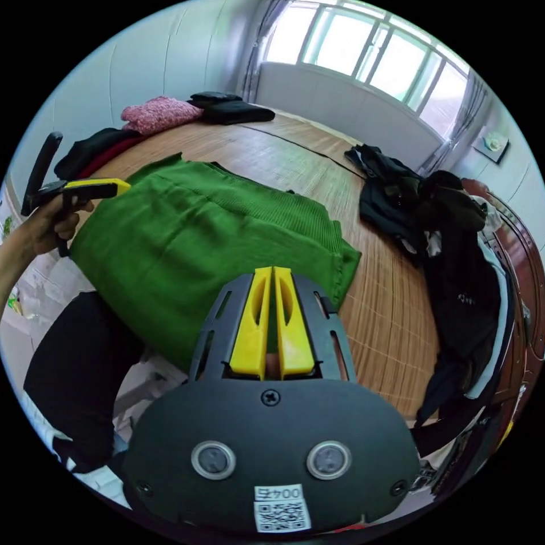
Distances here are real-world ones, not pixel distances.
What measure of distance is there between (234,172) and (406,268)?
0.573 m

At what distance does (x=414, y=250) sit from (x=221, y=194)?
564mm

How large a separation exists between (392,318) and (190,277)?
0.406 metres

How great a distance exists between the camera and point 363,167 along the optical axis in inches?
23.86

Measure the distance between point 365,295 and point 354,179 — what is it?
20.71 inches

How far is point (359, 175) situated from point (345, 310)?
2.152ft

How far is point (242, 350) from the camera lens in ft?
0.214

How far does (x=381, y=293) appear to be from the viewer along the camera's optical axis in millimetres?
309

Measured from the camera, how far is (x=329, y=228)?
338 mm

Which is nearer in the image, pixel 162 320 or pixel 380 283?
pixel 162 320

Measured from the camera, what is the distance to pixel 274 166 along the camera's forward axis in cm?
45.6

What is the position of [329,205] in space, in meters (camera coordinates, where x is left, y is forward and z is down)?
(-0.158, 0.412, -0.188)

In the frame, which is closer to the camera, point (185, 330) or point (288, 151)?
point (185, 330)

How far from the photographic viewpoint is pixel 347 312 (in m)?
0.265

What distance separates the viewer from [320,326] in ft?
0.245

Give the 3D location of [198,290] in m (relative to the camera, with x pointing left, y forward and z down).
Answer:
(0.113, 0.228, 0.027)

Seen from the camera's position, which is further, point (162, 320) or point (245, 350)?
point (162, 320)

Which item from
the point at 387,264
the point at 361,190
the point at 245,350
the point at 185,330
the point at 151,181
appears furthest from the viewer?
the point at 361,190

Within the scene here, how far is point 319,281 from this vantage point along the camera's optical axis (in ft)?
0.834

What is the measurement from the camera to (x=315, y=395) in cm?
4.3

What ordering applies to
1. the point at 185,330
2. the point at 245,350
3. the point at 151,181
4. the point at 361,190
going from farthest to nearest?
the point at 361,190, the point at 151,181, the point at 185,330, the point at 245,350

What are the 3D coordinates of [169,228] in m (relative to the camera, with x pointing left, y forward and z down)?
(0.184, 0.248, -0.080)

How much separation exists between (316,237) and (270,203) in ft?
0.409
